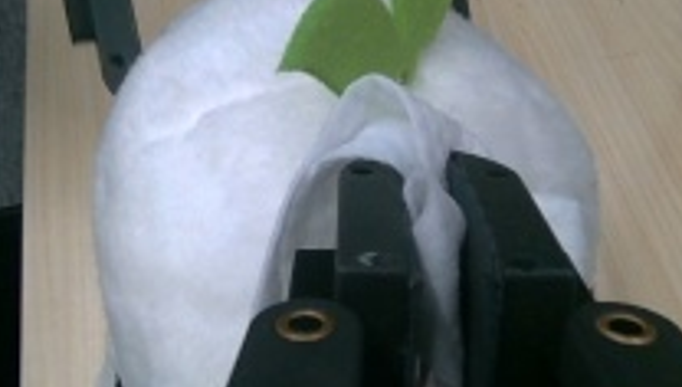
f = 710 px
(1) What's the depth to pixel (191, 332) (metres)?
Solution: 0.120 m
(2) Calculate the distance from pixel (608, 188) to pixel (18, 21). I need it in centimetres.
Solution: 125.8 cm
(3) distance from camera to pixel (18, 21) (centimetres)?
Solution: 132.0 cm
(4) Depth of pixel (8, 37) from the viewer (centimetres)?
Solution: 130.1 cm
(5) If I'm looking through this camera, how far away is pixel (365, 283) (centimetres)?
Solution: 7.6 cm
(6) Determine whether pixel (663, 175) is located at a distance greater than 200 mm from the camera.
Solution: Yes
